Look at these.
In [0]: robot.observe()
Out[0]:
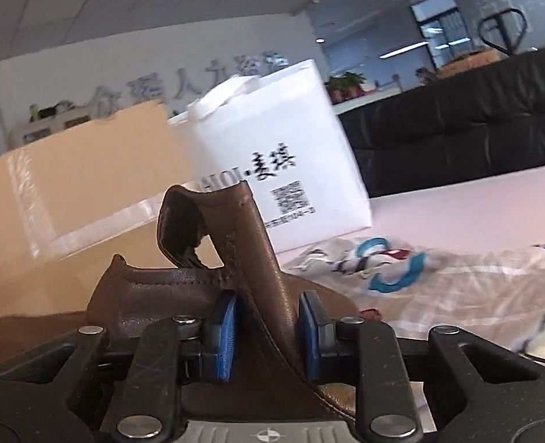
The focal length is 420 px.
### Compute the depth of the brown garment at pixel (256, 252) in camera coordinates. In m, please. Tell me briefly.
0.11 meters, roughly.

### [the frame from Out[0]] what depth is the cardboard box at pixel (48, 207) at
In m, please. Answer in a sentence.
Its depth is about 0.45 meters.

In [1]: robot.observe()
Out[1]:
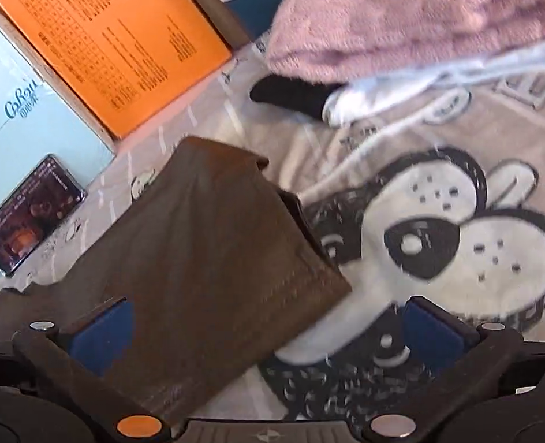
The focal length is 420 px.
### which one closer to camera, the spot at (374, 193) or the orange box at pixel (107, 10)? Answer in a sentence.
Pretty sure it's the spot at (374, 193).

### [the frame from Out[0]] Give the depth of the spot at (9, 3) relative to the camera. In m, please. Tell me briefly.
Estimated at 2.51 meters.

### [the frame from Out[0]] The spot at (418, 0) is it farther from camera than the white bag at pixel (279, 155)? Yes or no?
yes

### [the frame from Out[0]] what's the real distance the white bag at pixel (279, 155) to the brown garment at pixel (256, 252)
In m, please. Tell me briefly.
~0.49 meters

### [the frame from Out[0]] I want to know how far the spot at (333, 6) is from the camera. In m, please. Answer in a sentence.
The spot at (333, 6) sits about 5.37 meters away.

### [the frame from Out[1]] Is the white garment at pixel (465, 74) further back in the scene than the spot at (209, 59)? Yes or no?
no

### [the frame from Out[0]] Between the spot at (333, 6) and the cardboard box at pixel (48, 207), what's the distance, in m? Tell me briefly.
Around 5.84 meters.

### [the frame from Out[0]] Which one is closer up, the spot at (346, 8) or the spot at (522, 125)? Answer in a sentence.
It looks like the spot at (522, 125) is nearer.

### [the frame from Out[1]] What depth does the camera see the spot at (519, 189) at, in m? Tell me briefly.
About 0.17 meters from the camera.

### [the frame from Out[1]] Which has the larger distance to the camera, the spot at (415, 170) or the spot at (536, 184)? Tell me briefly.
Probably the spot at (415, 170).

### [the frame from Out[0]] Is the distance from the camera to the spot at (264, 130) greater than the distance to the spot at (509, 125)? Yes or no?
no

